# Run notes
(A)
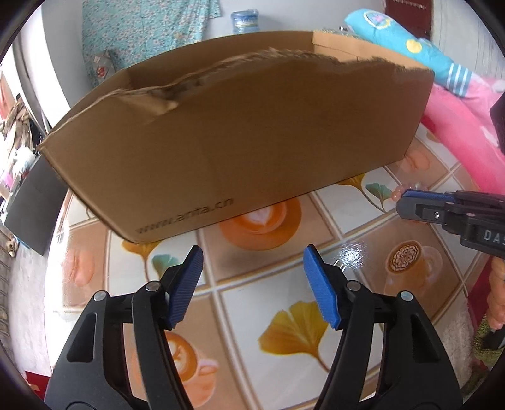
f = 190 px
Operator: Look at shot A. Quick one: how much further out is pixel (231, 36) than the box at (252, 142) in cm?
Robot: 10.1
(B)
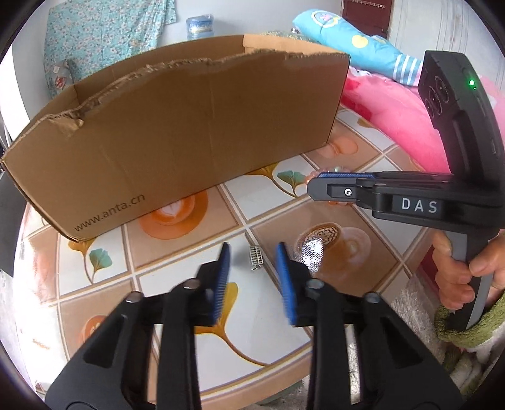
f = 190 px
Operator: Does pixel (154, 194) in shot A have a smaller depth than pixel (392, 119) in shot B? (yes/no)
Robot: yes
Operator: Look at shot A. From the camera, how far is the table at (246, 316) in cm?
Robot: 10.5
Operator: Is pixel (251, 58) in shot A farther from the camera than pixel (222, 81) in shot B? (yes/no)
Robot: no
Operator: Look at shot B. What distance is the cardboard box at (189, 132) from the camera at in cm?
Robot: 11.9
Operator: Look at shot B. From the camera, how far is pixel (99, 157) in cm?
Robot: 9.2
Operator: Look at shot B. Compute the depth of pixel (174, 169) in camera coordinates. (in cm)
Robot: 13.5
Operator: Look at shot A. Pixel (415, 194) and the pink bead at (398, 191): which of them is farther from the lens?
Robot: pink bead at (398, 191)
